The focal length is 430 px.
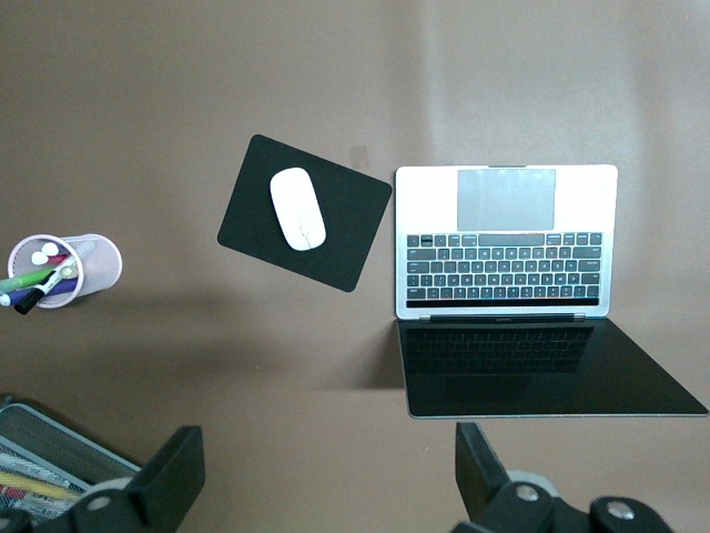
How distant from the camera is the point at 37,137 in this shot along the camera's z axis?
1.931 ft

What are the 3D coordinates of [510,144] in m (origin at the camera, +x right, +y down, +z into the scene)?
(0.208, -0.172, 0.584)

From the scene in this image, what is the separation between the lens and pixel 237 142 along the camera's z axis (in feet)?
1.93

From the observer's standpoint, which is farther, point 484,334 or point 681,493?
point 681,493

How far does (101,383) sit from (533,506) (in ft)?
2.25

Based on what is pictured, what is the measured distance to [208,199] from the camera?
597mm

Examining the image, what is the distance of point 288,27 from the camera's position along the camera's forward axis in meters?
0.57

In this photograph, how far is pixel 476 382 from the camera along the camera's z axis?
18.63 inches

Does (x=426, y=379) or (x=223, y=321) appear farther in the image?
(x=223, y=321)

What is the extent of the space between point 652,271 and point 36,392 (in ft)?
3.00

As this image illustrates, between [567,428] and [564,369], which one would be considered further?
[567,428]

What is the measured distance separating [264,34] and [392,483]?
663 mm

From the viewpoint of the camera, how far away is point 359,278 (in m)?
0.61

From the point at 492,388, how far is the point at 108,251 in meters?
0.53

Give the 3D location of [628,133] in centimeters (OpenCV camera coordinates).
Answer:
(36.7, -18.7, 57.9)

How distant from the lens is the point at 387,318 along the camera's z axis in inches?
24.23

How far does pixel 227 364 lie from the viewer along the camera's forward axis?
62.5cm

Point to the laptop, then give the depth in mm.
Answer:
(506, 239), 594 mm
